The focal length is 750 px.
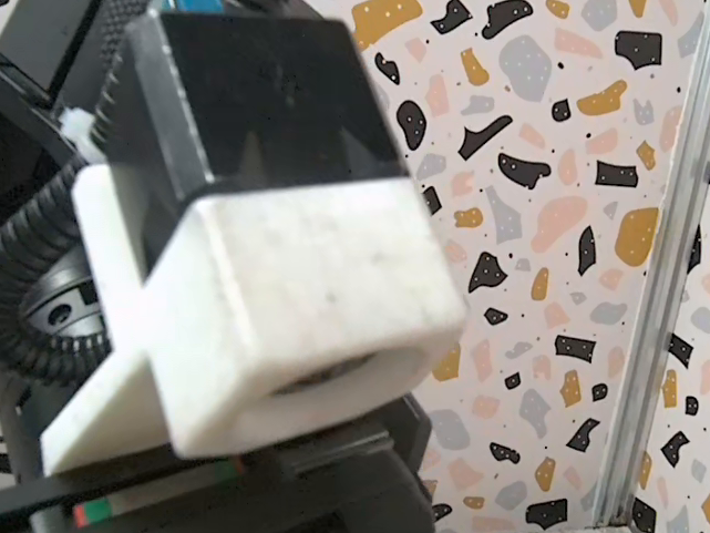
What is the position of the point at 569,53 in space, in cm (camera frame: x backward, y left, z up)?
(-73.9, -22.3, 20.1)

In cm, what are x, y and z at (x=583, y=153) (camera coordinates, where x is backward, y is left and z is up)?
(-76.3, -24.5, 11.0)

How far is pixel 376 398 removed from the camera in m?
0.095

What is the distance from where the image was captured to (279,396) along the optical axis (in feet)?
0.283

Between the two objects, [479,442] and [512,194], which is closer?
[512,194]

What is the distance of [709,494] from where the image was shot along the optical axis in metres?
0.717

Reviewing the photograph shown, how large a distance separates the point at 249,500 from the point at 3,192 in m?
0.119

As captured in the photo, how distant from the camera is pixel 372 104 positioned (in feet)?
0.323

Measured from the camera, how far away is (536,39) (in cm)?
73.1

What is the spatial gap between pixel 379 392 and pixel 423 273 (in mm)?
16

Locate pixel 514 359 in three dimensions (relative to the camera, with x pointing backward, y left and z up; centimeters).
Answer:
(-79.7, -18.0, -9.7)

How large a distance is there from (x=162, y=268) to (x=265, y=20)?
0.105 ft

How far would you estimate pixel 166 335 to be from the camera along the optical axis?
90 millimetres

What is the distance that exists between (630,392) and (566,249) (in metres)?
0.181

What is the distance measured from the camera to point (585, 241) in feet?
2.572

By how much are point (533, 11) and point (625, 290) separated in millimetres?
302

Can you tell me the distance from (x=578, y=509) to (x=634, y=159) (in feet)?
1.282

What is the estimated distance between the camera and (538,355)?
80.1 cm

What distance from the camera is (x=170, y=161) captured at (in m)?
0.086
